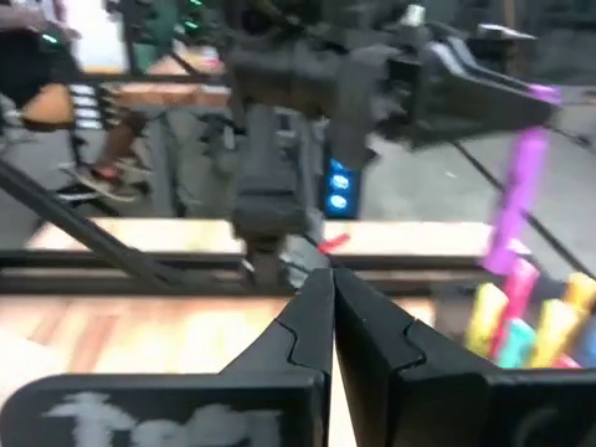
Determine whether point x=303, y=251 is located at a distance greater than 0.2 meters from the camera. Yes.
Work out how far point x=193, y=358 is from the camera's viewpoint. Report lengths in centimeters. 43.6 centimeters.
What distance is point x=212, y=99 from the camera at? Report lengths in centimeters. 138.3 centimeters.
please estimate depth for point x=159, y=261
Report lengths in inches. 21.4 inches.
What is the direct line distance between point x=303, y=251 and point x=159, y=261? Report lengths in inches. 7.7 inches.
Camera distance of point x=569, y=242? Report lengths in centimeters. 220.8 centimeters.
